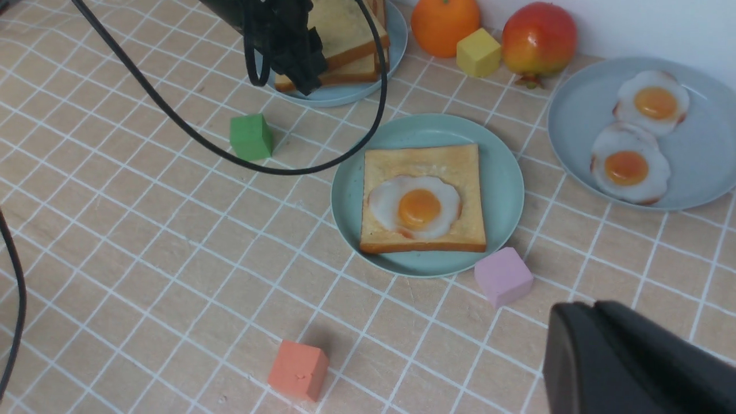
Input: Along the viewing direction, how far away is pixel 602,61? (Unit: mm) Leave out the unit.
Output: 560
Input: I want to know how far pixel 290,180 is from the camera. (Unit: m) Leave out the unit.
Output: 0.556
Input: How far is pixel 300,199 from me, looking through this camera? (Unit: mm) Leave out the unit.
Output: 542
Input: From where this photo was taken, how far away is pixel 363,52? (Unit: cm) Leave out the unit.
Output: 58.0
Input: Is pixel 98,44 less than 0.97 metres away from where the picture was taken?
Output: yes
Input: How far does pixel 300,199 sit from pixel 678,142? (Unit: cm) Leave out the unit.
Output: 38.4
